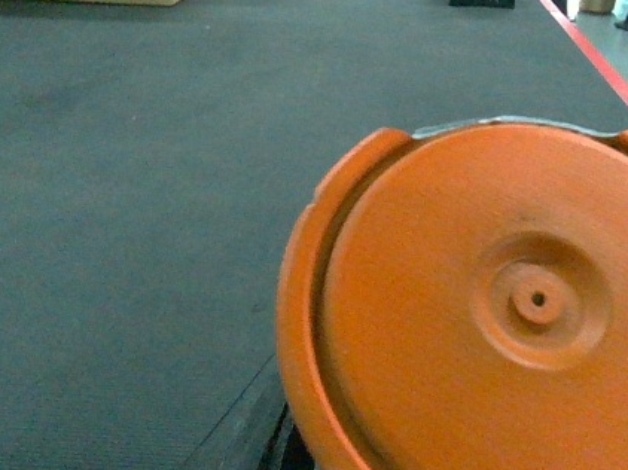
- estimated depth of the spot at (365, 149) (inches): 2.8
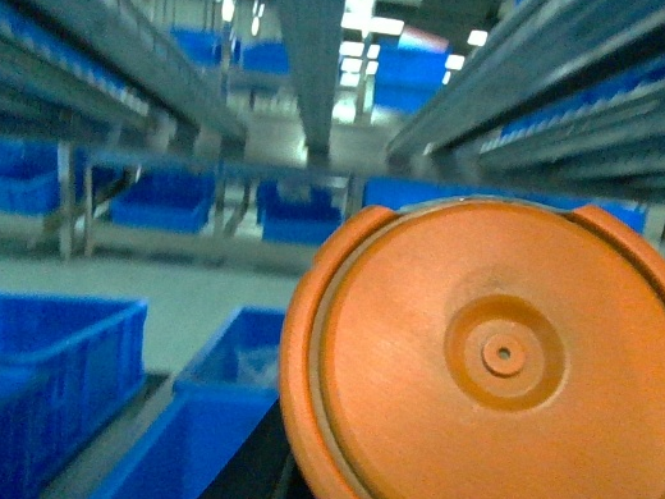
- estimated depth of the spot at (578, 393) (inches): 2.4
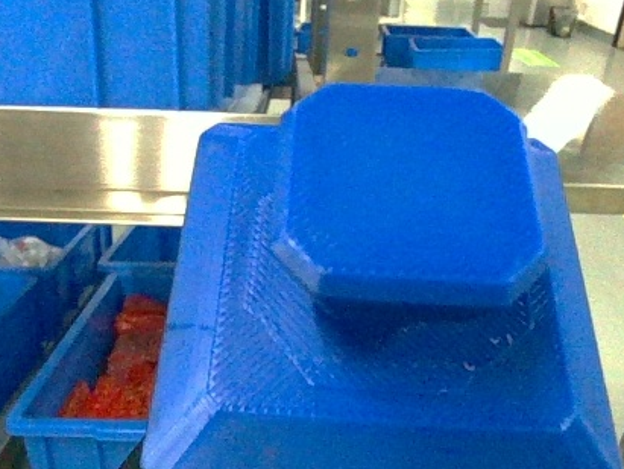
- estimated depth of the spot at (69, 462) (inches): 29.8
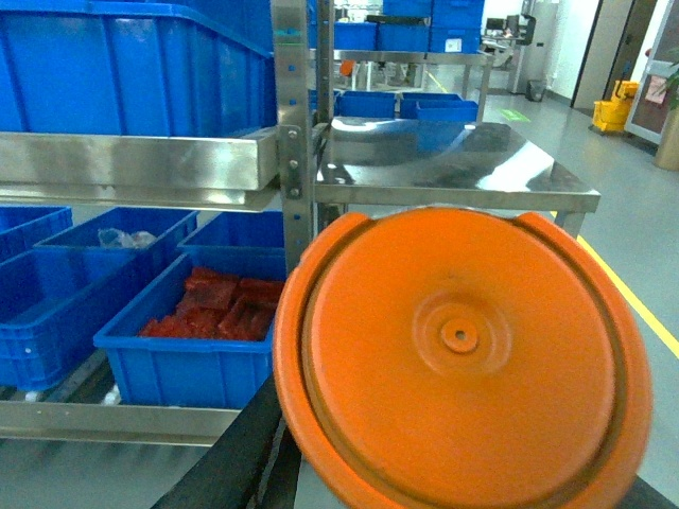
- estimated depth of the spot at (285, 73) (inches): 25.1
